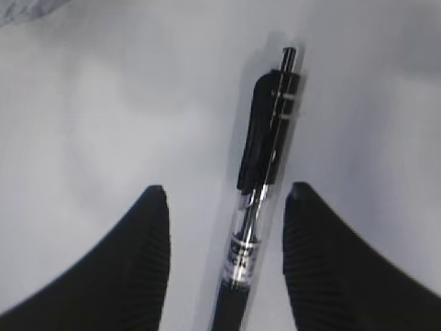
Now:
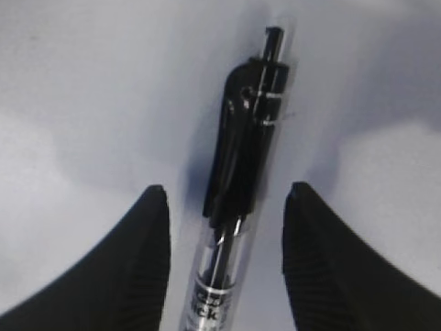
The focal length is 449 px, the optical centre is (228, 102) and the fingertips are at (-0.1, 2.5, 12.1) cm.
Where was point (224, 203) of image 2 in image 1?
[252, 177]
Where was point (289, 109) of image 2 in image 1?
[302, 108]
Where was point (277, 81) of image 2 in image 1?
[291, 85]
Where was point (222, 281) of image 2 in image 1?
[251, 236]
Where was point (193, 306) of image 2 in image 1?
[229, 257]
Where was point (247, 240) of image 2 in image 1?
[270, 209]
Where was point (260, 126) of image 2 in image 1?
[278, 119]
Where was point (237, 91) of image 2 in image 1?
[261, 92]
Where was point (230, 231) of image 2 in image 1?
[257, 196]
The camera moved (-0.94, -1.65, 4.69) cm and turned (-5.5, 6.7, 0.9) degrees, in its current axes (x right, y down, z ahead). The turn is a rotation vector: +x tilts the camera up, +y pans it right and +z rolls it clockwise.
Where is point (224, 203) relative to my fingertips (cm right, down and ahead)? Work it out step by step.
In image 1: (252, 177)
Lens distortion: small
Corrected for the turn = (252, 177) rotated by (5.5, -6.7, -0.9) degrees = (200, 133)
Parallax in y = 133 - 203 = -70 px
Pixels from centre = 133 - 102 = 31 px
Depth = (focal length * move down - pixels from centre * move ahead) / parallax = (449 * (-1.65) - 31 * 4.69) / (-70) = (-740.85 - 145.39) / (-70) = -886.24 / (-70) = 12.7 cm
Right of the camera = (x - centre x) * depth / focal length = (224 - 228) * 12.7 / 449 = -0.1 cm
Down from the camera = (y - centre y) * depth / focal length = (203 - 102) * 12.7 / 449 = 2.9 cm
Offset = (right, down, depth) - fingertips = (-0.1, 2.9, 12.7) - (-0.1, 2.5, 12.1) = (0.0, 0.4, 0.6) cm
Between the fingers? yes
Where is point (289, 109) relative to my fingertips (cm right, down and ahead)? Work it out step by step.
In image 1: (302, 108)
Lens distortion: small
Corrected for the turn = (302, 108) rotated by (5.5, -6.7, -0.9) degrees = (249, 64)
Parallax in y = 64 - 109 = -45 px
Pixels from centre = 64 - 102 = -38 px
Depth = (focal length * move down - pixels from centre * move ahead) / parallax = (449 * (-1.65) - (-38) * 4.69) / (-45) = (-740.85 - (-178.22)) / (-45) = -562.63 / (-45) = 12.5 cm
Right of the camera = (x - centre x) * depth / focal length = (289 - 228) * 12.5 / 449 = 1.7 cm
Down from the camera = (y - centre y) * depth / focal length = (109 - 102) * 12.5 / 449 = 0.2 cm
Offset = (right, down, depth) - fingertips = (1.7, 0.2, 12.5) - (-0.1, 2.5, 12.1) = (1.8, -2.3, 0.4) cm
Between the fingers? no
